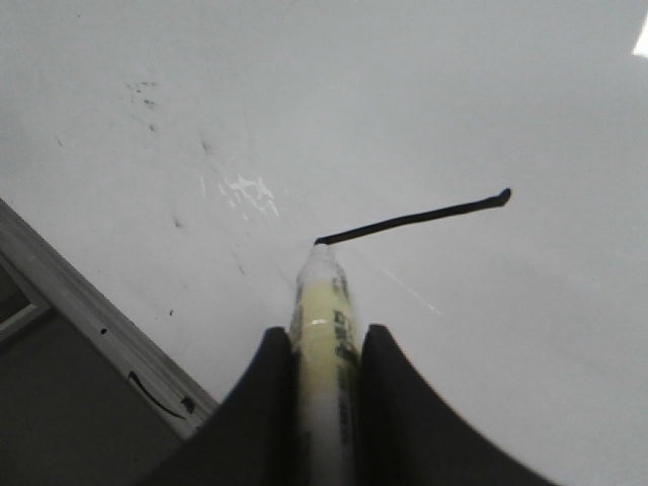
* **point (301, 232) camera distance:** 180 millimeters
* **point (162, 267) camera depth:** 206 millimeters
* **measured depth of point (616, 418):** 135 millimeters
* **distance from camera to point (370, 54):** 174 millimeters
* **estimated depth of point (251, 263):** 188 millimeters
